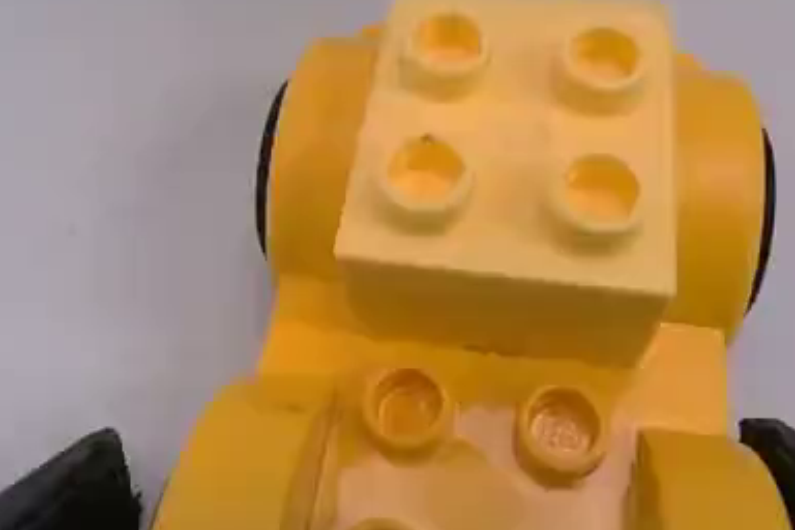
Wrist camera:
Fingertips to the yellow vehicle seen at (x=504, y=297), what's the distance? 30 millimeters.
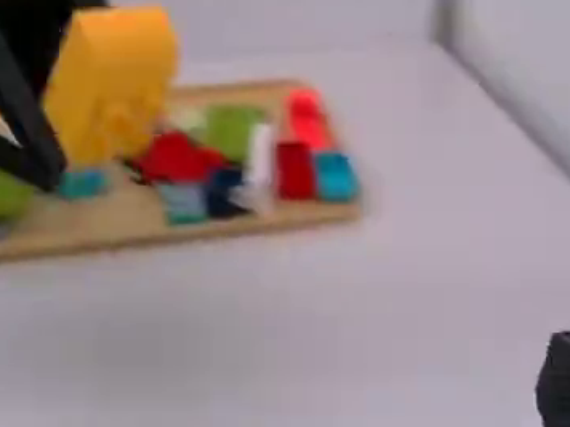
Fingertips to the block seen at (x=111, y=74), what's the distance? 113 millimeters.
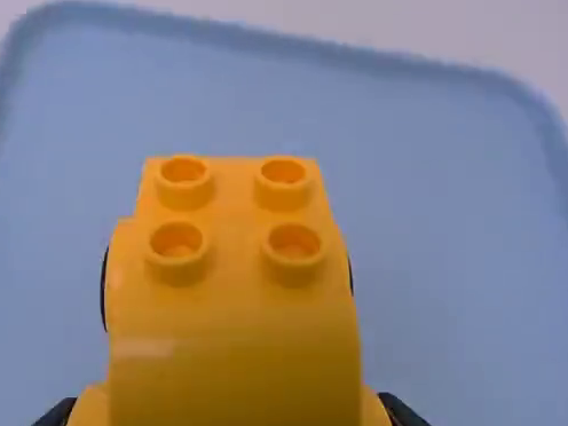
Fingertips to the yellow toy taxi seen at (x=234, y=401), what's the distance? 36 millimeters.
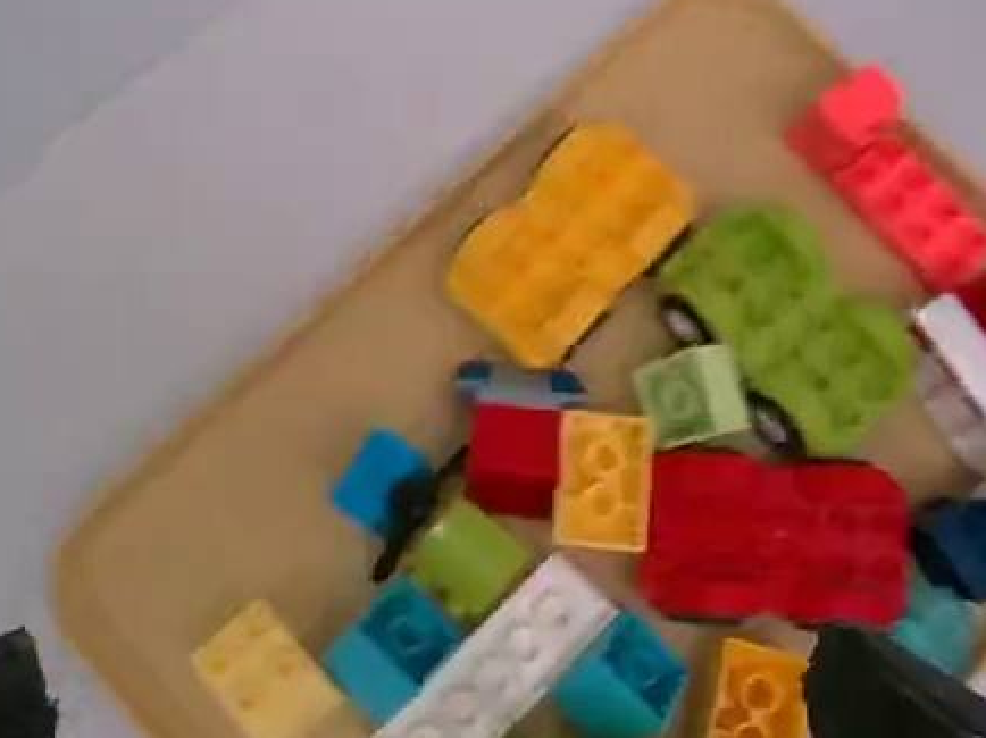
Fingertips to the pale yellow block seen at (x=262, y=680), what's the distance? 239 millimeters.
